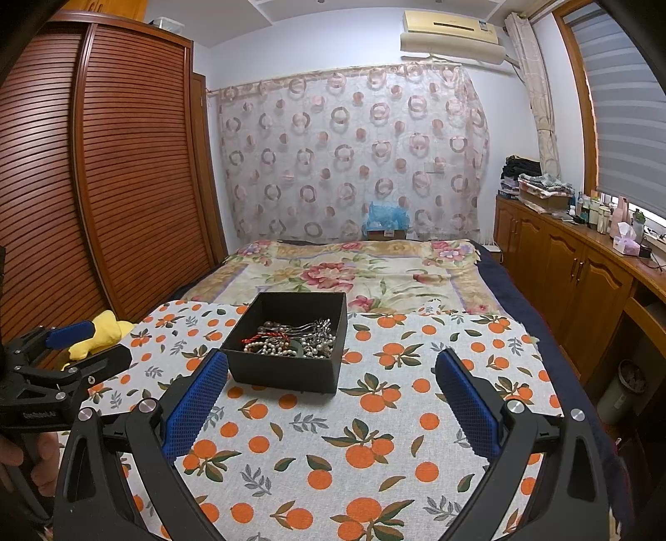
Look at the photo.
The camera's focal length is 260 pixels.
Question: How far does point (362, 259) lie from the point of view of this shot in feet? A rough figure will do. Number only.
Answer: 4

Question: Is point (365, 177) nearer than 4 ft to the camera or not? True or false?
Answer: false

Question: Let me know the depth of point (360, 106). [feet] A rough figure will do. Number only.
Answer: 6

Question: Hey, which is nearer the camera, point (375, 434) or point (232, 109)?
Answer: point (375, 434)

